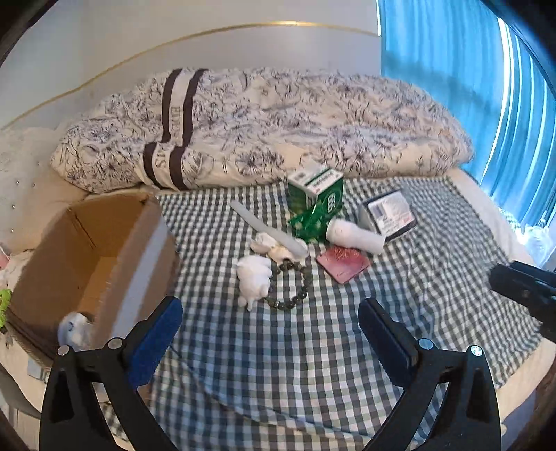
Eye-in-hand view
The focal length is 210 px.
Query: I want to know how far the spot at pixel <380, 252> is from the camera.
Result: The camera sees the spot at pixel <380, 252> at a depth of 314 millimetres.
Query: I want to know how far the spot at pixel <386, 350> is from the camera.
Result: The camera sees the spot at pixel <386, 350> at a depth of 72 millimetres.
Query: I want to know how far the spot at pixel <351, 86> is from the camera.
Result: The camera sees the spot at pixel <351, 86> at a depth of 588 millimetres.
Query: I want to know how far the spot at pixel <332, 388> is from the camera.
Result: The camera sees the spot at pixel <332, 388> at a depth of 200 millimetres.
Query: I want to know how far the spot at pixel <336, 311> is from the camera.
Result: The camera sees the spot at pixel <336, 311> at a depth of 274 millimetres.
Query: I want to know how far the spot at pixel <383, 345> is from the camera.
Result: The camera sees the spot at pixel <383, 345> at a depth of 76 millimetres.
